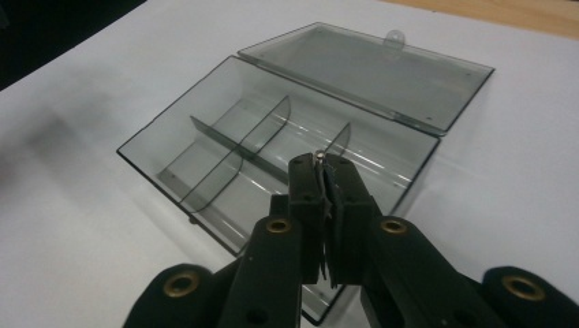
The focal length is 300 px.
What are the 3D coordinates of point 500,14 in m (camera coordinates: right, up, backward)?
(0.229, 0.162, -0.319)

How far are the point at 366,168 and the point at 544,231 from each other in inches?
4.29

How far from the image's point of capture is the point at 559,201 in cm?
18.0

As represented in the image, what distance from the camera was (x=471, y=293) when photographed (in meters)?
0.052

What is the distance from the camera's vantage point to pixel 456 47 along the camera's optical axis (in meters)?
0.274

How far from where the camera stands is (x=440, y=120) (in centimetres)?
22.9

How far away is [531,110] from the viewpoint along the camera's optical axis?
221 mm

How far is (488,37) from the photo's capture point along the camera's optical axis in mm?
273

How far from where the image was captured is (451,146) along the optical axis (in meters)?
0.216

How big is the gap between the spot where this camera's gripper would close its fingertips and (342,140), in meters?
0.111

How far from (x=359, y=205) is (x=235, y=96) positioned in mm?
231

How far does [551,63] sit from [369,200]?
27.0 centimetres

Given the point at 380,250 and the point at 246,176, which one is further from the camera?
the point at 246,176

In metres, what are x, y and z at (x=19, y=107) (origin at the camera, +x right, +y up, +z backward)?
(-0.323, 0.068, -0.354)

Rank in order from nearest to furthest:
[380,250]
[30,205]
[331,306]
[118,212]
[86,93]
1. [380,250]
2. [331,306]
3. [118,212]
4. [30,205]
5. [86,93]

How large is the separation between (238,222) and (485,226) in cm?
15.9

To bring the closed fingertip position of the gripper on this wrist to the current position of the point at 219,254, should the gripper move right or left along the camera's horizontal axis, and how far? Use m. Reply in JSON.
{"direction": "left", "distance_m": 0.056}

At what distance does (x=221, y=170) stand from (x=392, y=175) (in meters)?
0.124

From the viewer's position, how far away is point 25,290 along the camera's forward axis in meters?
0.213

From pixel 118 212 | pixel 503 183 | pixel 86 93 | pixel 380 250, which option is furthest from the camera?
pixel 86 93

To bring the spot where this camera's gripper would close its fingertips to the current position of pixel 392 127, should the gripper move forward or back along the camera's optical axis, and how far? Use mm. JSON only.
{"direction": "forward", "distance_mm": 78}

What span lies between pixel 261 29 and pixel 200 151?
181mm

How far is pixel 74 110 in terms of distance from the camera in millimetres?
331

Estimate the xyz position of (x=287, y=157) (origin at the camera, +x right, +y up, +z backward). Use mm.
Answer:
(-1, 5, -236)

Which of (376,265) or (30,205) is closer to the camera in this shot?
(376,265)

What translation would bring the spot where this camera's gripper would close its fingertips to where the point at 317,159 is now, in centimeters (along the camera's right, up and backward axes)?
(0.2, 0.8, -0.1)
